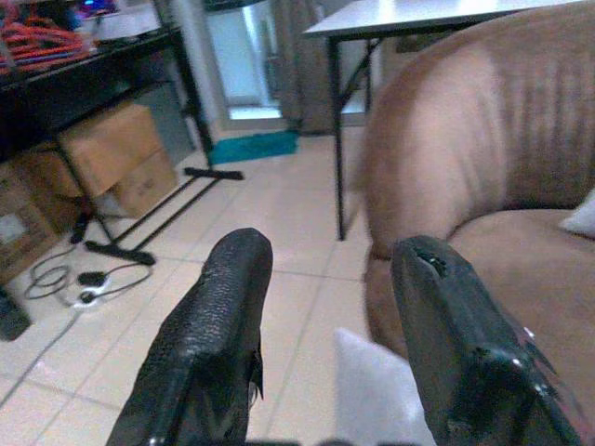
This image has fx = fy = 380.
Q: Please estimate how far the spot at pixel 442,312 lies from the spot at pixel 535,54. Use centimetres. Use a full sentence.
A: The segment joining the spot at pixel 442,312 and the spot at pixel 535,54 has a length of 80.4 centimetres.
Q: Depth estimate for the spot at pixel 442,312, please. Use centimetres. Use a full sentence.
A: The spot at pixel 442,312 lies at roughly 7.0 centimetres from the camera.
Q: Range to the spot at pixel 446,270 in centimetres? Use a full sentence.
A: The estimated depth of the spot at pixel 446,270 from the camera is 7.5 centimetres.
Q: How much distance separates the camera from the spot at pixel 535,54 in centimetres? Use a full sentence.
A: Looking through the camera, the spot at pixel 535,54 is about 69.0 centimetres away.
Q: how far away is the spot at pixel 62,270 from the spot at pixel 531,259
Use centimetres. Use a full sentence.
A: The straight-line distance between the spot at pixel 531,259 and the spot at pixel 62,270 is 151.6 centimetres.
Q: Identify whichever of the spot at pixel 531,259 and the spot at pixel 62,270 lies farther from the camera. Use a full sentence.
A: Ranking the spot at pixel 531,259 and the spot at pixel 62,270 by depth, the farther comes out as the spot at pixel 62,270.
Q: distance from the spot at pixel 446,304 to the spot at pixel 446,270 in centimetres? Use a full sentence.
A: The 3D distance between the spot at pixel 446,304 and the spot at pixel 446,270 comes to 0.8 centimetres.
